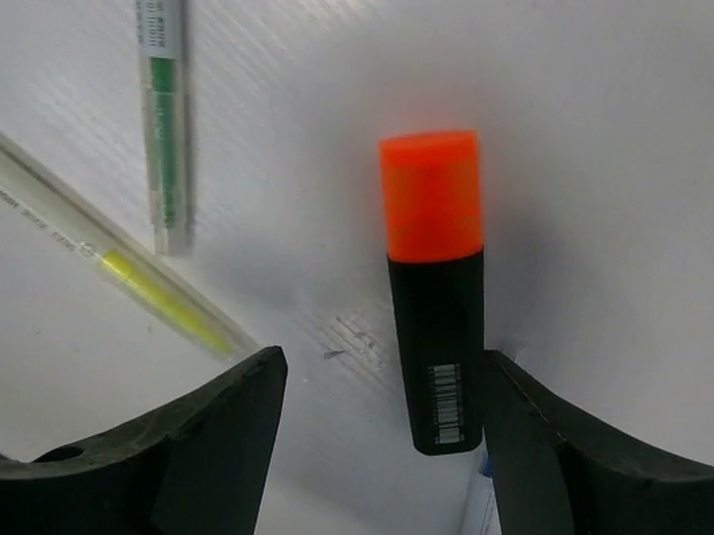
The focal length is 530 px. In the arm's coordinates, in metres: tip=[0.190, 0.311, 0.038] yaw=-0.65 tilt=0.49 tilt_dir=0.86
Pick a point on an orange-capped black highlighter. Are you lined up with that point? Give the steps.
Orange-capped black highlighter: pixel (434, 325)
Spot straight below the gripper: (380, 326)
Gap right in the picture ≈ 0.016 m
Gap up in the picture ≈ 0.007 m
Picture right, in the arm's axes = (cos(yaw), sin(yaw)) = (cos(-0.65), sin(-0.65)) = (0.796, -0.605)
Picture up, in the arm's axes = (-sin(yaw), cos(yaw)) = (0.605, 0.796)
Move = gap right * picture right + gap up * picture up = 0.016 * (0.796, -0.605) + 0.007 * (0.605, 0.796) = (0.017, -0.004) m
Goal = tip + move = (0.190, 0.311) + (0.017, -0.004) = (0.207, 0.307) m
Length of the move = sqrt(0.017^2 + (-0.004)^2) = 0.017 m
Lined up (within 0.02 m)? 0.017 < 0.02, so yes
